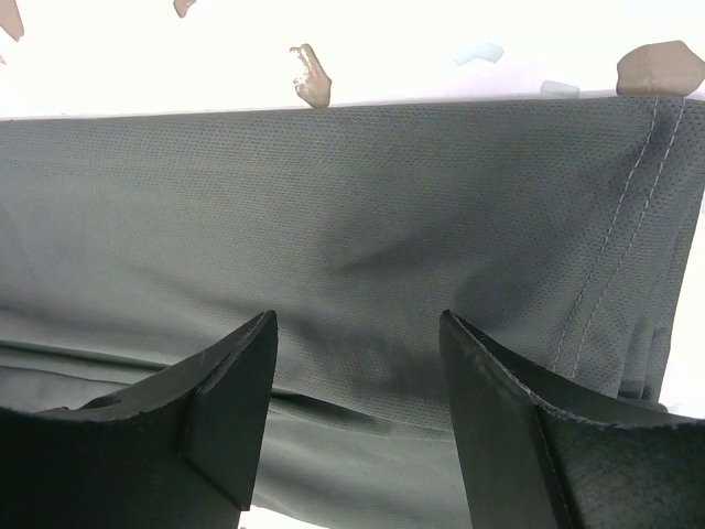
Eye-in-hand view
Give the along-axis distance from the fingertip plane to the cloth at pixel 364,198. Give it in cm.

Estimated 3.3 centimetres.

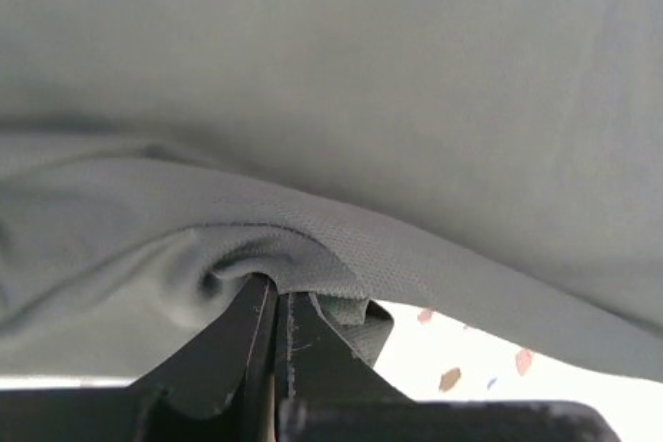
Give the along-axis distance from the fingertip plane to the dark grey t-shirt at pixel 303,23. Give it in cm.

Estimated 8.0 centimetres.

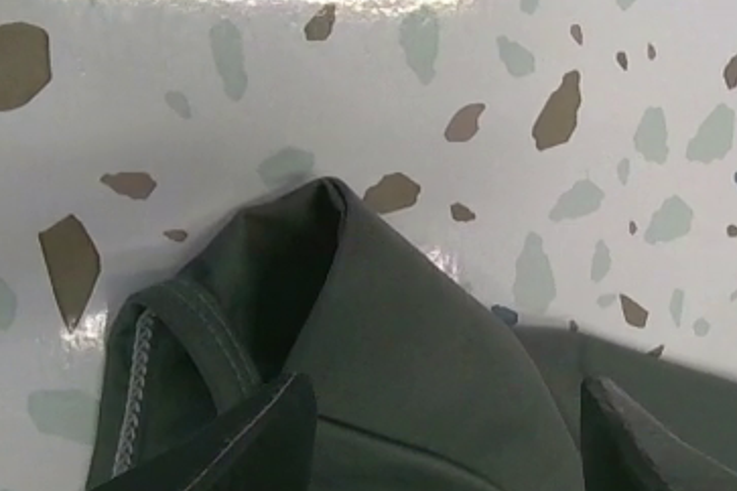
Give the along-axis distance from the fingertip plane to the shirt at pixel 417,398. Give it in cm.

Estimated 2.6 centimetres.

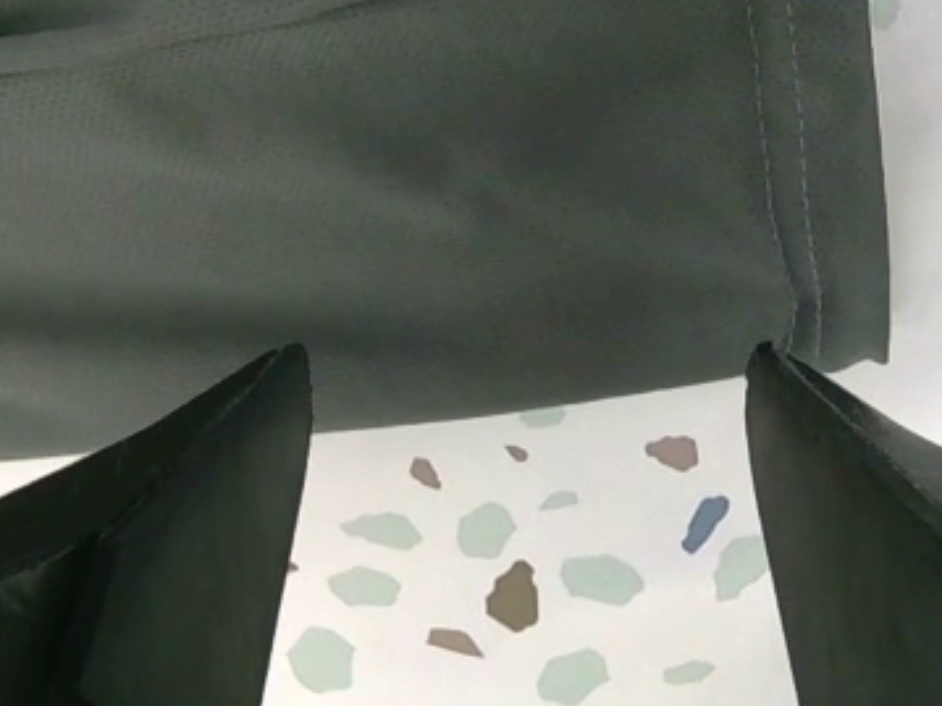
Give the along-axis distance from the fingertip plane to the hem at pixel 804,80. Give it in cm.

Estimated 5.0 centimetres.

